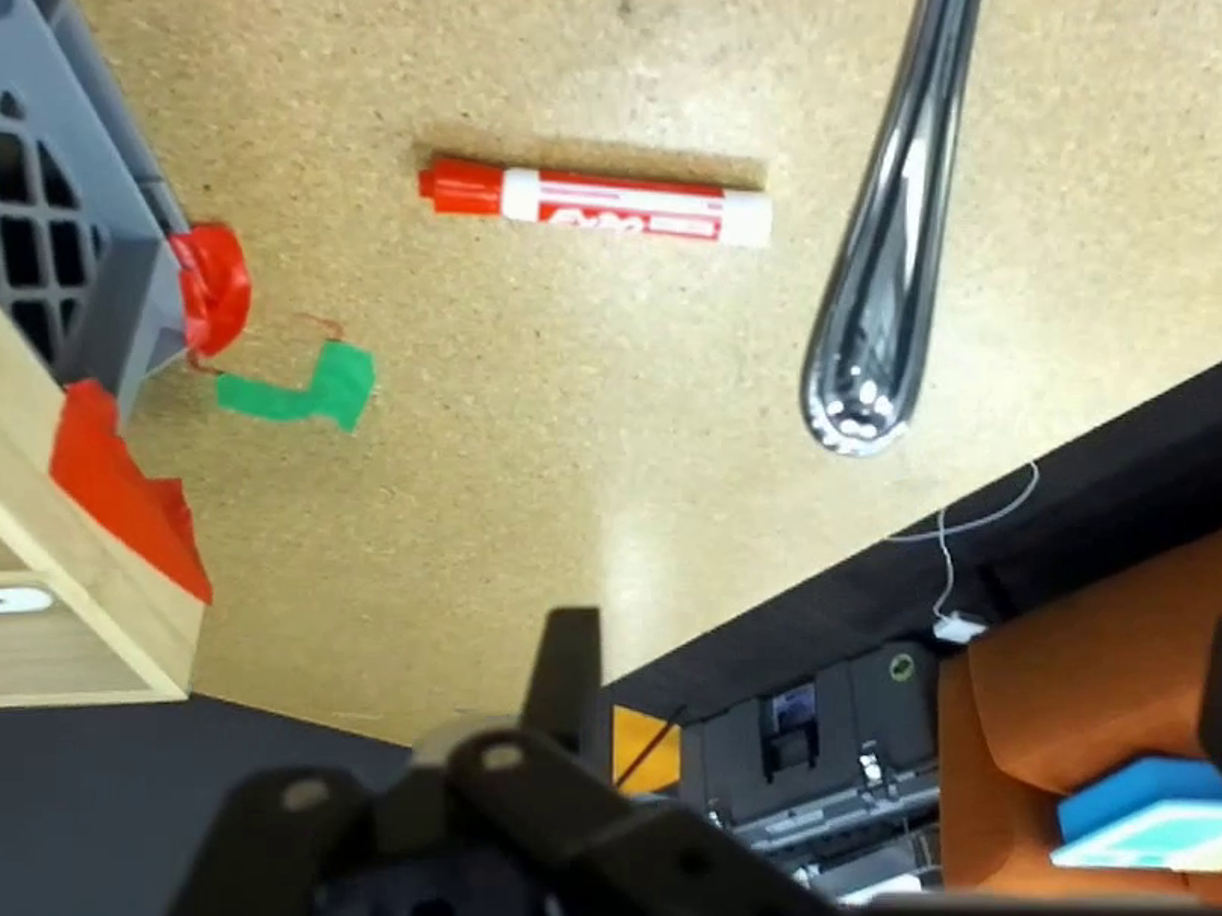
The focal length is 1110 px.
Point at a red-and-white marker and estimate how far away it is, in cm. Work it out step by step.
Position in the image: (706, 212)
Endpoints: (420, 182), (771, 221)
Span in the image = sqrt((771 - 420)**2 + (221 - 182)**2) = 353 px
Real span ~ 12.6 cm
Depth = focal length * real span / span in the image = 1110 * 12.6 / 353 = 39.6 cm
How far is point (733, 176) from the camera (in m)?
0.405
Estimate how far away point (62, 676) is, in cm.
38.5
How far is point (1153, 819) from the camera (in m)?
2.046
